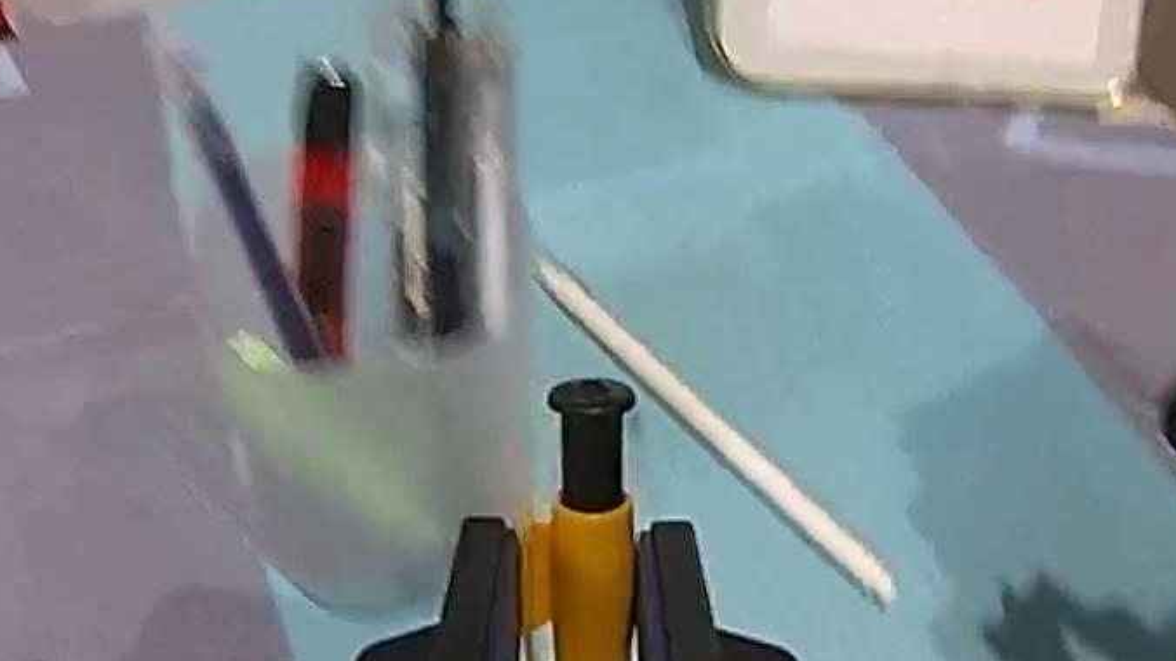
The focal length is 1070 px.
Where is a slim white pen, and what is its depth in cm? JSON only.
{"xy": [561, 284], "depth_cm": 33.1}
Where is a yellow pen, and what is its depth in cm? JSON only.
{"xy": [588, 534], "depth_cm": 11.8}
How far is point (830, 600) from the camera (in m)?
0.261
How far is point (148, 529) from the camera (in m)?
0.263
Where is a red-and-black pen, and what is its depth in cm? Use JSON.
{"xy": [327, 87], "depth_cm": 22.0}
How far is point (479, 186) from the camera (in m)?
0.212
